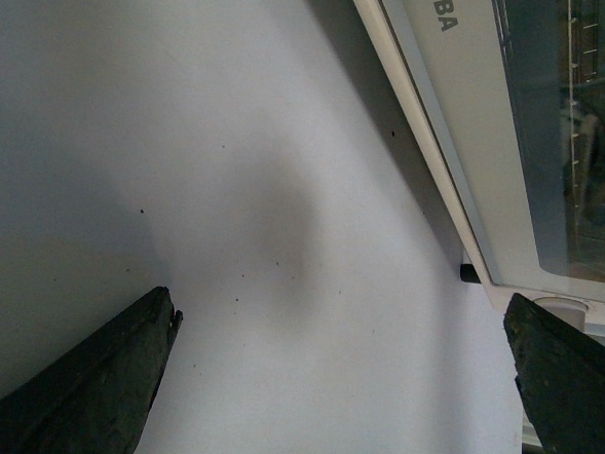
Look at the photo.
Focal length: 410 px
The Euclidean distance from point (204,262) to the oven near (460,129) measures 5.3 inches.
The oven near (460,129) is at a depth of 7.3 inches.
The vector from point (347,400) to point (178,148) has a length of 5.5 inches.
